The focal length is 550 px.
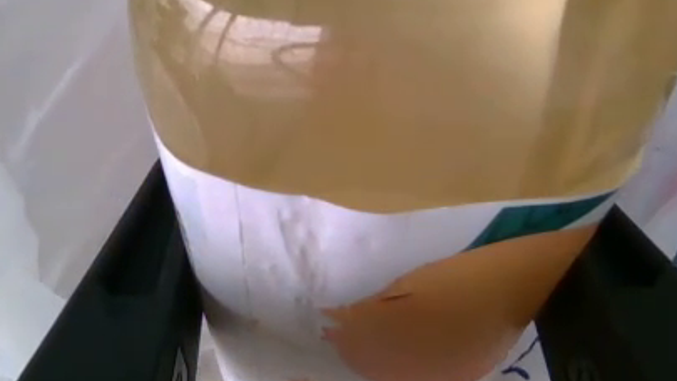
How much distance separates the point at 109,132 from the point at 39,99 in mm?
27

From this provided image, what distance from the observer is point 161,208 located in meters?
0.096

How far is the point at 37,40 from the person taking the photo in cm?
17.9

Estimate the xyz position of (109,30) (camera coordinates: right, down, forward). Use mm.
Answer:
(-86, -60, 196)

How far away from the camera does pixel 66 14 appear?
18.2cm

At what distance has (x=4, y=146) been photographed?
0.178m

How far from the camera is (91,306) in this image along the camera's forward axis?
0.255 ft

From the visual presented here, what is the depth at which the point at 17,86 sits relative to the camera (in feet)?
0.584

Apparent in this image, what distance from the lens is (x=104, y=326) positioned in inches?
2.97

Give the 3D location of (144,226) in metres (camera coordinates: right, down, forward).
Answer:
(-0.034, 0.006, 0.093)

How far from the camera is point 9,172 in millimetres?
181

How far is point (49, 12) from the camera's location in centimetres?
17.8

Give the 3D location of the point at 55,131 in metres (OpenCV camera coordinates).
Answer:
(-0.102, -0.021, 0.191)
